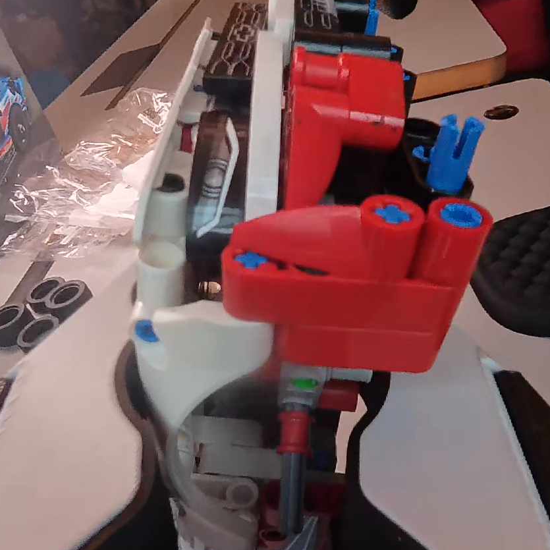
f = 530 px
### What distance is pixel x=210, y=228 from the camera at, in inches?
2.9

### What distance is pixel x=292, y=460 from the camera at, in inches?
3.5

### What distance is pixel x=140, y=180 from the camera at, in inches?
23.9

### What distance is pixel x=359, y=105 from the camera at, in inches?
3.0

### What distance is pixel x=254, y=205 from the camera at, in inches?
2.9

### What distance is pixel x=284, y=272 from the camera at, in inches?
2.6

